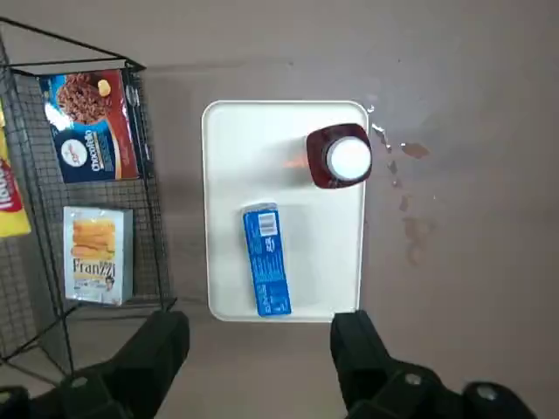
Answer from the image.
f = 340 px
How far should the jaws open to grab the white box at (98,233)? A rough figure will do. Don't use digits.
Answer: ten centimetres
Give the true size of the white box at (98,233) along its longest axis. A rough figure will do. Don't use digits.
Answer: sixteen centimetres
Camera distance of the bottle? A rough figure will do. Don't use digits.
Answer: thirty-one centimetres
Which is at a greater distance from the camera, the yellow packet at (14,222) or the tray?
Answer: the tray
How far does the yellow packet at (14,222) sit from the bottle at (338,148)? A rough figure will do. Don't use digits.
Answer: thirty-six centimetres
